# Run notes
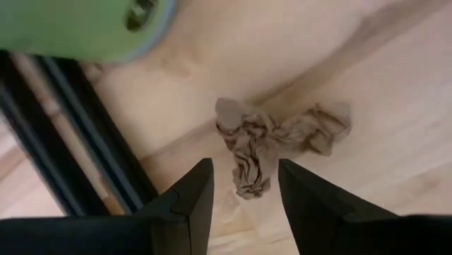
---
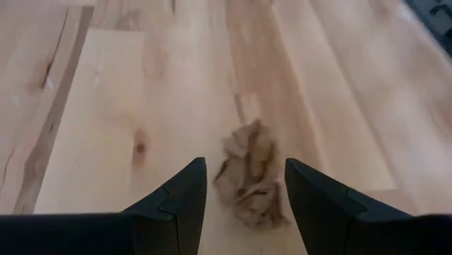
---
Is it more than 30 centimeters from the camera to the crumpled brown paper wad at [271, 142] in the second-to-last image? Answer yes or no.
No

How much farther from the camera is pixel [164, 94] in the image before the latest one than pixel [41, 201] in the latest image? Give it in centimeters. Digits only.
5.1

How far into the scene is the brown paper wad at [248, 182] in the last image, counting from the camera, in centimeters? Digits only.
12.7

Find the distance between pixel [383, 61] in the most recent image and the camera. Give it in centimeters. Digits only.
23.1

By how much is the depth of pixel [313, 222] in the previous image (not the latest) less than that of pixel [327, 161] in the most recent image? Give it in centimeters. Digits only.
9.0

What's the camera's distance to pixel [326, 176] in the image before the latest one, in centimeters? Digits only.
15.5

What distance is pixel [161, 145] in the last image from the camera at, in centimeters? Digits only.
14.8

